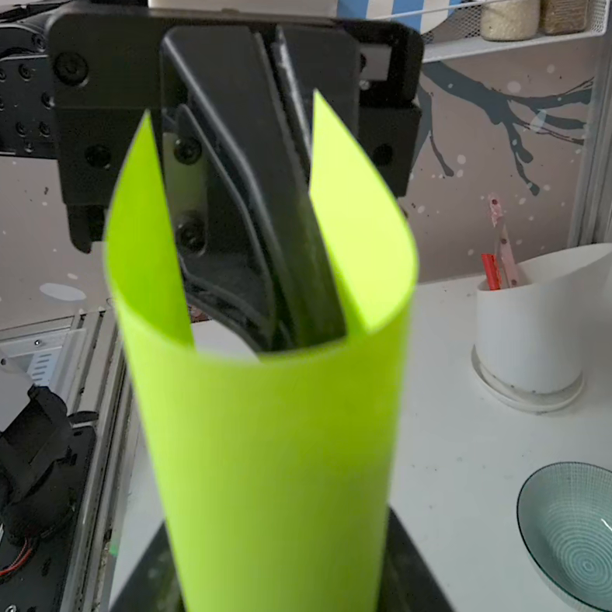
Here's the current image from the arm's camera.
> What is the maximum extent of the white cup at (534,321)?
16 centimetres
